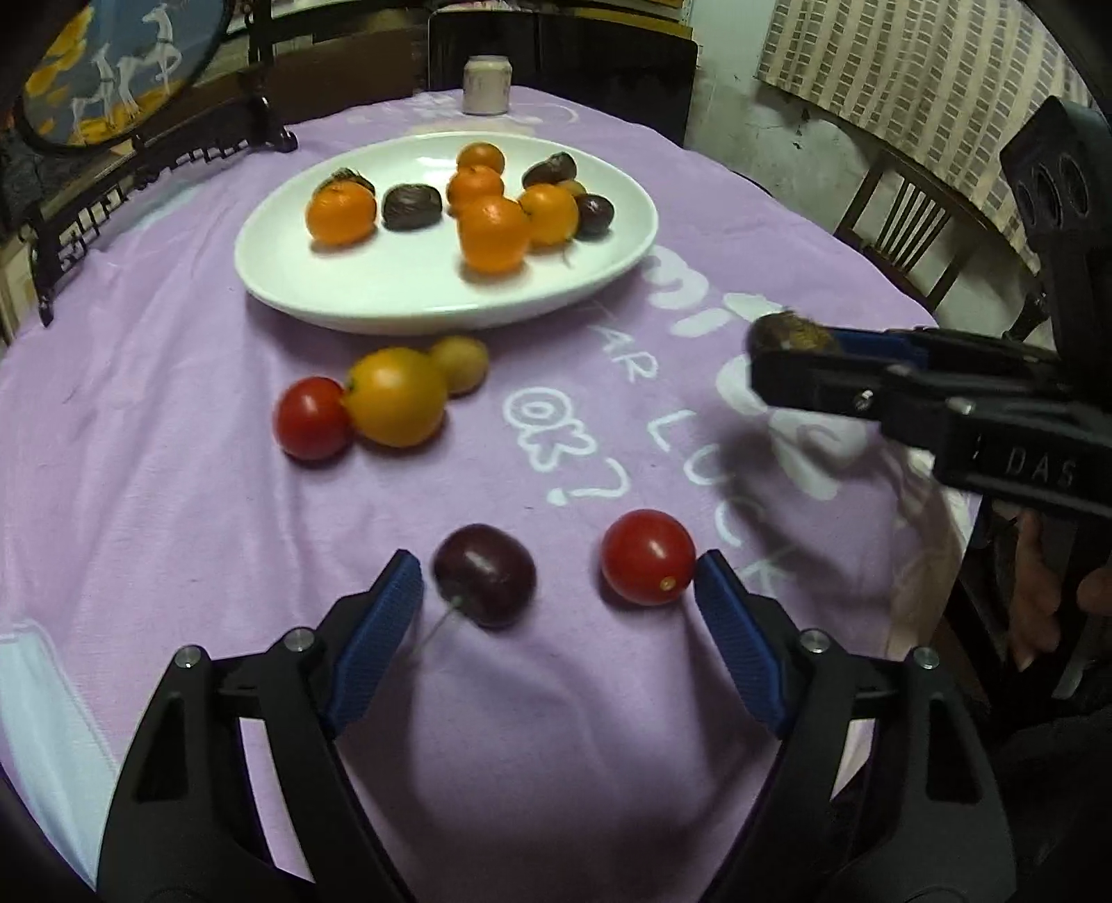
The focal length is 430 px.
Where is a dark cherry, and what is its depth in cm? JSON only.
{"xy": [485, 574], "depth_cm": 11.0}
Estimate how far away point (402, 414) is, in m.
0.135
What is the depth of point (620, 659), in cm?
11.9
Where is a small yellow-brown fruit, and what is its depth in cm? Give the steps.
Location: (461, 363)
Endpoints: (449, 336), (477, 388)
Apparent size = sqrt((477 - 449)^2 + (388 - 336)^2) = 59 px
True size ≈ 2.3 cm
Distance from the camera = focal length * true size / apparent size = 430 * 2.3 / 59 = 16.8 cm
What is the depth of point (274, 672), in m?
0.060
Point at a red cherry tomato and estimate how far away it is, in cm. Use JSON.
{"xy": [648, 556], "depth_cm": 11.5}
